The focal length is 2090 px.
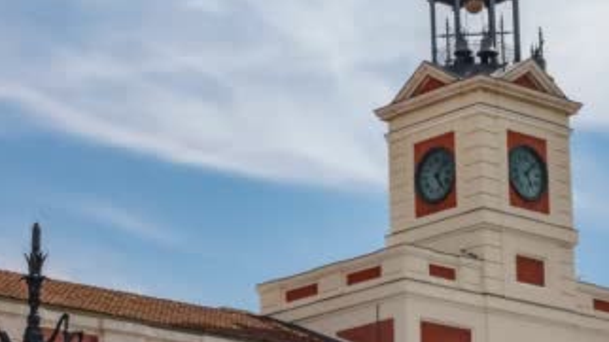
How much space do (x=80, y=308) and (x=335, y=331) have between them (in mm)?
10663

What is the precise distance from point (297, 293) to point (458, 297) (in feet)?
17.0

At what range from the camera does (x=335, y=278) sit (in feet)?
191

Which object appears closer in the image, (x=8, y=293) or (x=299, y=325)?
(x=8, y=293)

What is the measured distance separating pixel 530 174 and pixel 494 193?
216cm

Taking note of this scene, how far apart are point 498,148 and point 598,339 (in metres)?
6.22

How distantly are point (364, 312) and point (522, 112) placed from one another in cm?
867

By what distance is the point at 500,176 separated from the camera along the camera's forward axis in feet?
197

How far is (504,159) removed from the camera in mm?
60293

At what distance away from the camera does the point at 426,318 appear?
184 feet

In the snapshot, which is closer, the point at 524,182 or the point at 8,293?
the point at 8,293

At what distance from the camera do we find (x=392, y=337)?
55.5 meters

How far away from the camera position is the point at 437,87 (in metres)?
61.4

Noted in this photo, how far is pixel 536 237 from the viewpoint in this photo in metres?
60.2

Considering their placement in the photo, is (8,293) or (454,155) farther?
(454,155)

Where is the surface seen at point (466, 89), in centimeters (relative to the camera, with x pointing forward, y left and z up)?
(6047, -468, 235)

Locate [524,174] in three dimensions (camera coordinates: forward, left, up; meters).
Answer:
(61.15, -6.45, -0.11)

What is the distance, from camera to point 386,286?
56.0 meters

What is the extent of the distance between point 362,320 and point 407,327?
1.96 metres

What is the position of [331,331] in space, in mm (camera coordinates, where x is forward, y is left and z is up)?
(57959, -759, -4446)

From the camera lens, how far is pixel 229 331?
52.6m
